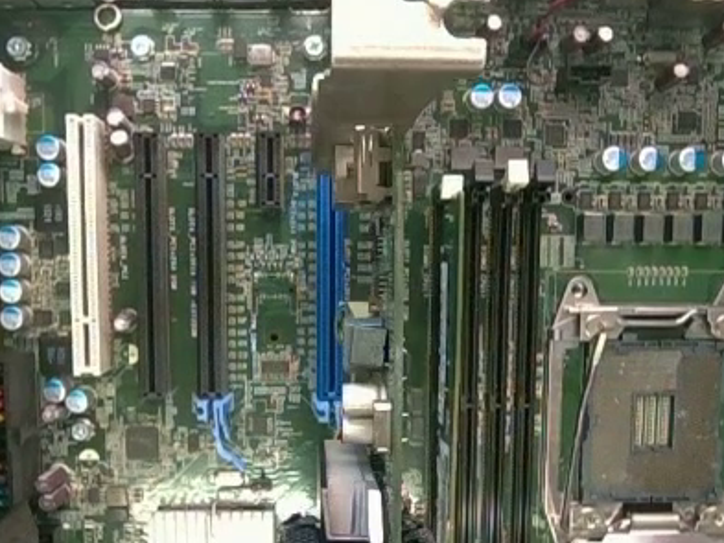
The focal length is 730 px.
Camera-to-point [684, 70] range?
24.9 cm.
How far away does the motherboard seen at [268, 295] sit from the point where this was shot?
25.2 cm.
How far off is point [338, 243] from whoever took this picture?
24.6 cm.
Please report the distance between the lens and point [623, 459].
26.1 cm.
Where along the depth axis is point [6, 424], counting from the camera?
22.5 cm.
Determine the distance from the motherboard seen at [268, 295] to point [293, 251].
1.8 cm.
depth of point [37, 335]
24.4 cm.
